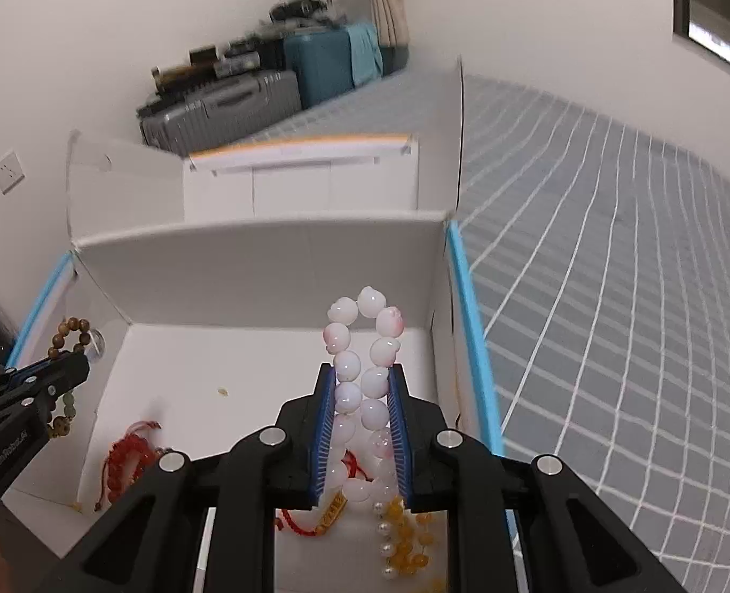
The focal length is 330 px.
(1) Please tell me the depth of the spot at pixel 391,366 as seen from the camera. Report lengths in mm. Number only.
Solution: 117
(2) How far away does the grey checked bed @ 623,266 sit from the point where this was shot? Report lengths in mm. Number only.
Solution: 353
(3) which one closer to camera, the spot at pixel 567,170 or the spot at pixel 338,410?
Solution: spot at pixel 338,410
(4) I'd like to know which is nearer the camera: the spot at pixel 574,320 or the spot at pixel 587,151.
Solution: spot at pixel 574,320
